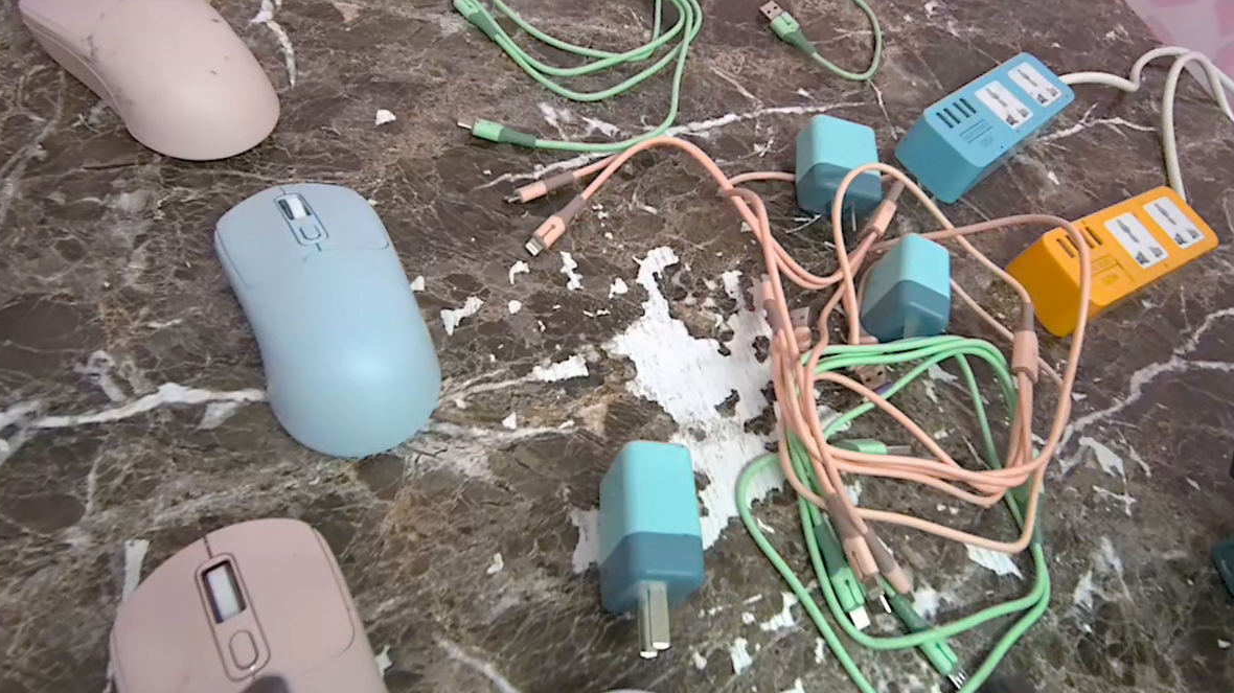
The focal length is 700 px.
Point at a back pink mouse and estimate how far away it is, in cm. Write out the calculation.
Location: (137, 36)
Opposite edges: (108, 101), (206, 2)
Size in the image = √((206 - 108)² + (101 - 2)²) = 139 px
Physical size ≈ 5.5 cm
Depth = focal length · physical size / size in the image = 700 · 5.5 / 139 = 27.7 cm
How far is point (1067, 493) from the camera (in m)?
0.346
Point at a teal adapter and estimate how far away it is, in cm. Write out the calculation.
Location: (653, 554)
Opposite edges: (599, 550), (703, 546)
Size in the image = √((703 - 599)² + (550 - 546)²) = 104 px
Physical size ≈ 3.5 cm
Depth = focal length · physical size / size in the image = 700 · 3.5 / 104 = 23.6 cm
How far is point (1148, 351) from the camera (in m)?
0.424
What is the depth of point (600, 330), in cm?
31.4
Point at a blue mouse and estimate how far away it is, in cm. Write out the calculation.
Location: (304, 245)
Opposite edges: (284, 185), (378, 450)
Size in the image = √((378 - 284)² + (450 - 185)²) = 281 px
Physical size ≈ 10.6 cm
Depth = focal length · physical size / size in the image = 700 · 10.6 / 281 = 26.4 cm
